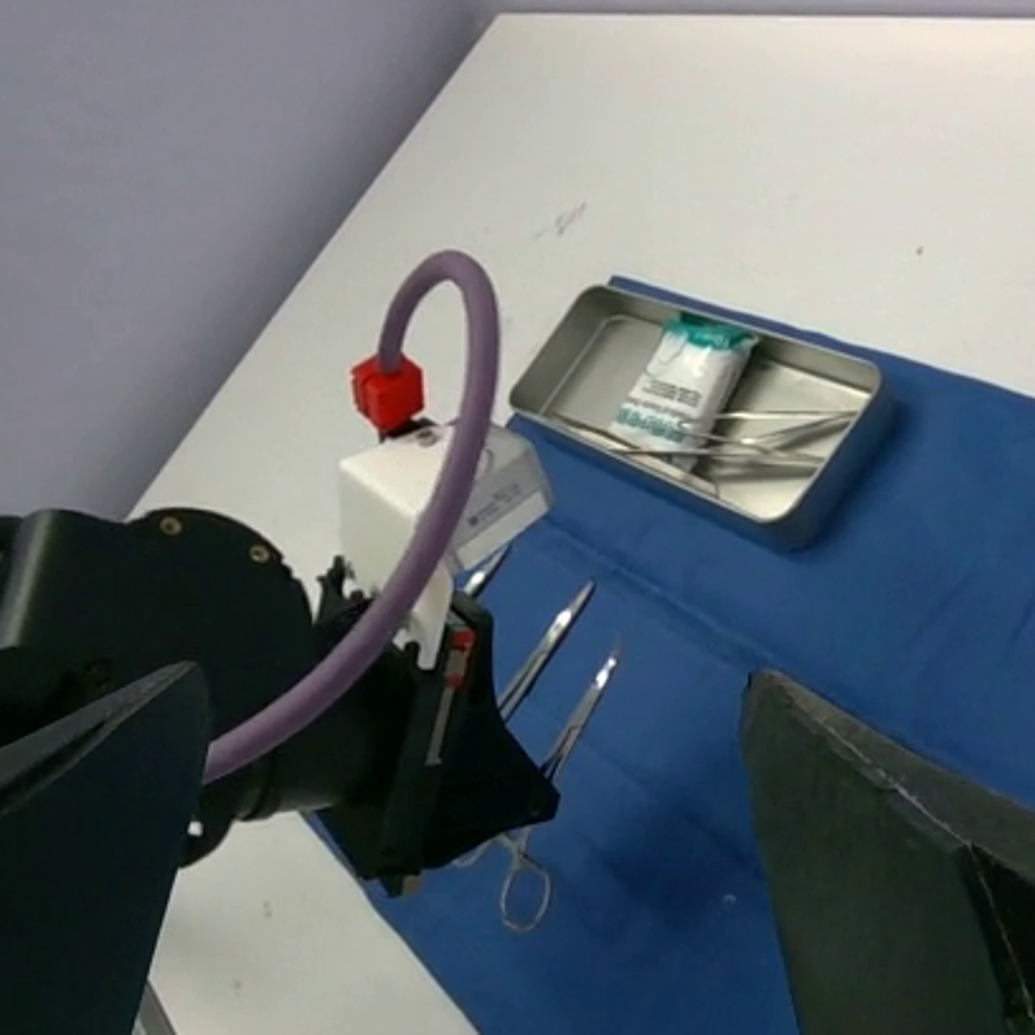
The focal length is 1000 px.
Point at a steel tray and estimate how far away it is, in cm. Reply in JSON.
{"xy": [828, 470], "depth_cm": 43.4}
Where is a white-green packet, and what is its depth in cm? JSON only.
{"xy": [670, 384], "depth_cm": 50.9}
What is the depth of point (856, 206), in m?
0.525
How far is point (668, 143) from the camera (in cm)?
63.7
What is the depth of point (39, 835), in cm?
9.9
